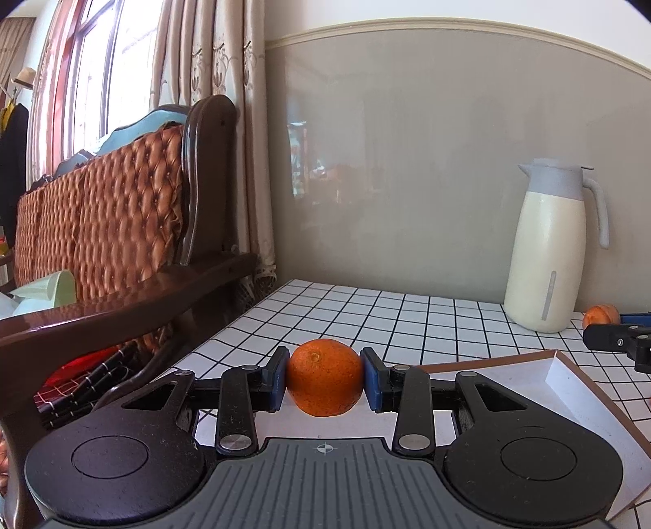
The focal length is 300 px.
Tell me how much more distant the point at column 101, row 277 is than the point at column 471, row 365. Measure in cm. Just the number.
31
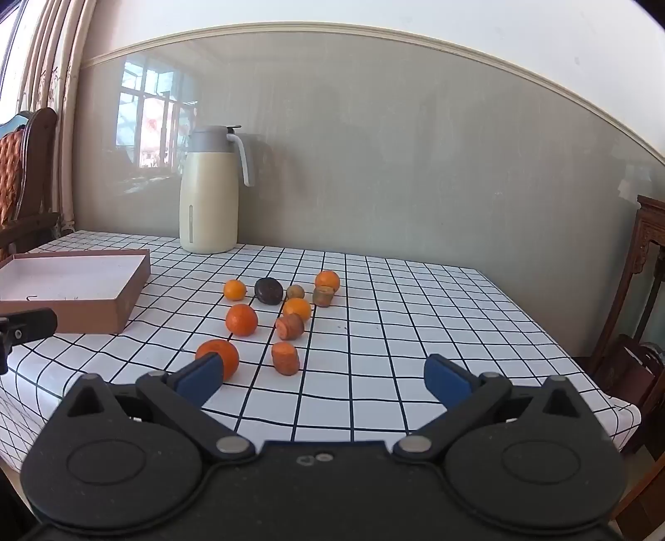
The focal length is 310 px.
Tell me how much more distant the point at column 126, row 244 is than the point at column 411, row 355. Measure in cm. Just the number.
29
